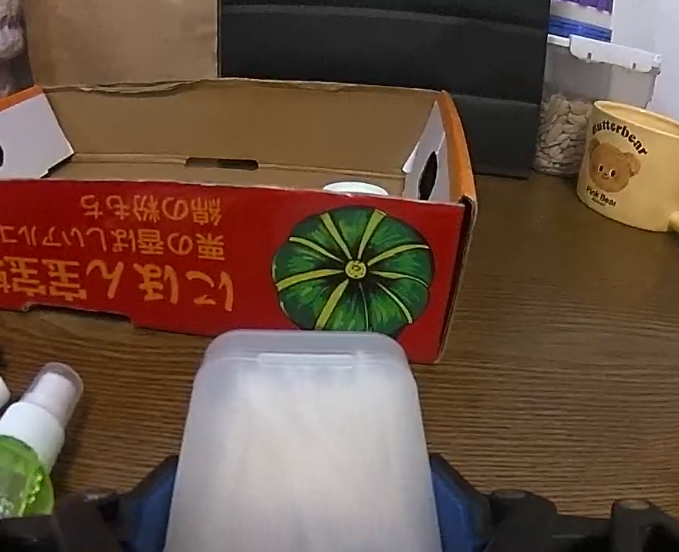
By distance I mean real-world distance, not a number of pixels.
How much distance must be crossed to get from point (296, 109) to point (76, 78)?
0.234 metres

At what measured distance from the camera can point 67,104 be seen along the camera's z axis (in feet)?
1.384

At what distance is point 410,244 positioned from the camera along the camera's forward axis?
7.88 inches

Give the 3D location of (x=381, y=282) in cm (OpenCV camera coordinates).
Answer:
(1.5, 0.2, 20.9)

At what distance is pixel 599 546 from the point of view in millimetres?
79

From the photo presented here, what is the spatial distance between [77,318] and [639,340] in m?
0.270

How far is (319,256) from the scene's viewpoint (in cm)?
20.8

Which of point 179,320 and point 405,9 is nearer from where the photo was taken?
point 179,320

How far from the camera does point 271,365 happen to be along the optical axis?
14.0 centimetres

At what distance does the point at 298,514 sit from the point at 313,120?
0.348m

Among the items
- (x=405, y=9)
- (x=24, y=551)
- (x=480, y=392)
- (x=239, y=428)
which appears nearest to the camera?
(x=24, y=551)

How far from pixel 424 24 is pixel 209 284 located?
0.965ft

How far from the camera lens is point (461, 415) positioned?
20.3 centimetres

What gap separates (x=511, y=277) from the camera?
0.301m

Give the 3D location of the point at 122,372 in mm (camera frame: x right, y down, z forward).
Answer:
(-86, 37, 213)

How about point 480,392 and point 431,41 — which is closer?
point 480,392

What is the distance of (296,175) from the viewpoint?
1.367 feet

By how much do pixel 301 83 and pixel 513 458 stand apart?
0.304 metres

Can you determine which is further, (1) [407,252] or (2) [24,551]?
(1) [407,252]

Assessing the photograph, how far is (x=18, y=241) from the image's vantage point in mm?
221

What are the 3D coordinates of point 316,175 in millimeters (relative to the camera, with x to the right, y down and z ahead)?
(-16, -74, 417)

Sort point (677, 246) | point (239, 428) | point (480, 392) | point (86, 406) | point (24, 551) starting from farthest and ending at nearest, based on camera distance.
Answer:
point (677, 246), point (480, 392), point (86, 406), point (239, 428), point (24, 551)

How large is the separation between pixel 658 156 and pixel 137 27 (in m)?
0.429
